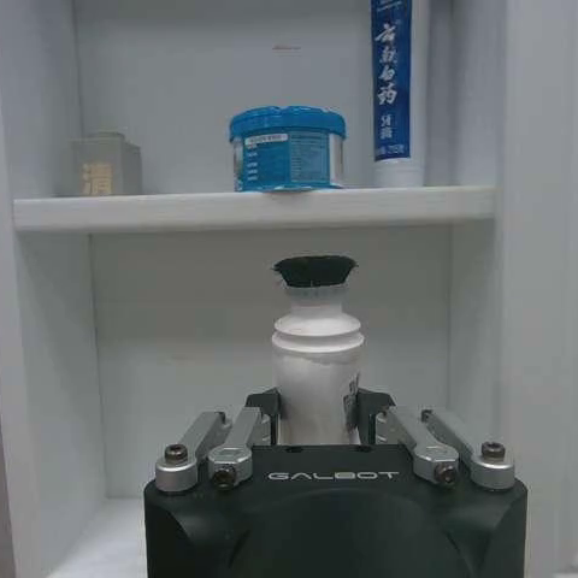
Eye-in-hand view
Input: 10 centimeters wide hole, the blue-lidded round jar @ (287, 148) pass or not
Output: yes
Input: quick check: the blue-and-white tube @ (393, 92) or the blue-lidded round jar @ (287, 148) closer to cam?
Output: the blue-lidded round jar
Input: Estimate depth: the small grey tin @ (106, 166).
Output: 11.3 inches
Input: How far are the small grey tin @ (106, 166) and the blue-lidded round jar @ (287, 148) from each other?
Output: 4.6 inches
